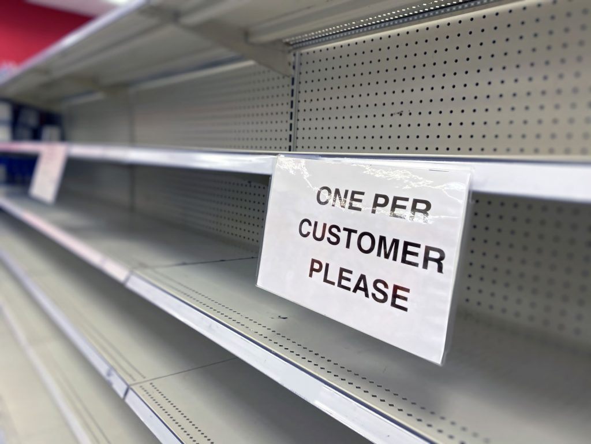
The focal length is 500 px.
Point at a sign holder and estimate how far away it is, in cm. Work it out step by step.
Pixel: (369, 244)
Endpoints: (269, 193), (452, 291)
Span in pixels = √((452 - 269)² + (291 - 193)²) = 208 px
Actual span ≈ 26.0 cm
Depth = focal length · actual span / span in pixels = 500 · 26.0 / 208 = 62.5 cm
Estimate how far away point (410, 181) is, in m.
0.593
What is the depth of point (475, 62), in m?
0.799
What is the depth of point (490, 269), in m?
0.805
